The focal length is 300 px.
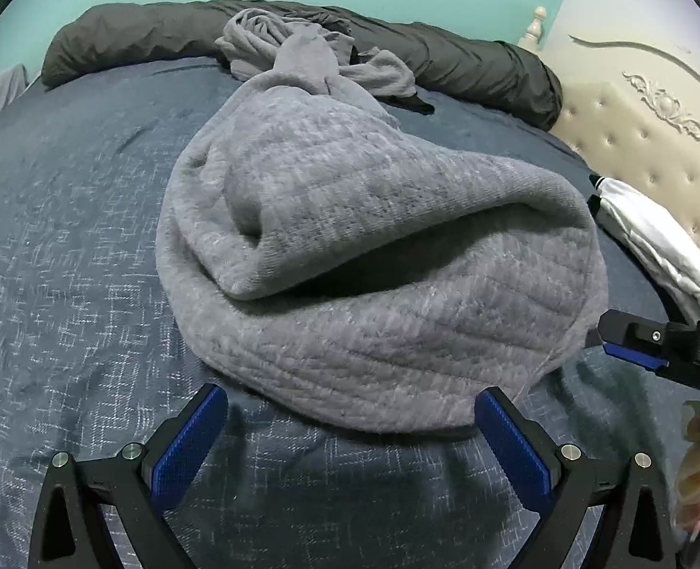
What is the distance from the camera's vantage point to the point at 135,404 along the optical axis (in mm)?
114

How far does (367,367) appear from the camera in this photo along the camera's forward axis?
9.7cm

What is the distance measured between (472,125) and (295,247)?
27.82 inches

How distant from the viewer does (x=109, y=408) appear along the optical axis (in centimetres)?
10.7

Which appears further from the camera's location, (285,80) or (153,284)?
(285,80)

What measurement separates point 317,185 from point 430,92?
0.870 meters

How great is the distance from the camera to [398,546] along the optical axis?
96mm

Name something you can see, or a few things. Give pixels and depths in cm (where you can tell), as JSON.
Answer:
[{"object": "grey garment", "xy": [375, 277]}, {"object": "bed", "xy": [56, 267]}, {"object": "dark rolled duvet", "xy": [473, 69], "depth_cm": 68.7}]

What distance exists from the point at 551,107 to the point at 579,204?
1.017m

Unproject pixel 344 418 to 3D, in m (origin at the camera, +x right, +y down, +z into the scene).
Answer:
(-0.002, 0.050, 0.104)

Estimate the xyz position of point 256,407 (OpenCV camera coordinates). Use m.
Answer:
(-0.046, 0.059, 0.132)

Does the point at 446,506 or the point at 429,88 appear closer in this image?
the point at 446,506

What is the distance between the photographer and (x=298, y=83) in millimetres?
314

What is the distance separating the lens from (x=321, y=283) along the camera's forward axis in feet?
0.341

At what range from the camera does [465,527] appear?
0.346ft

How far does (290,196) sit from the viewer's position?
0.081 meters

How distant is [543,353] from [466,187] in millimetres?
88
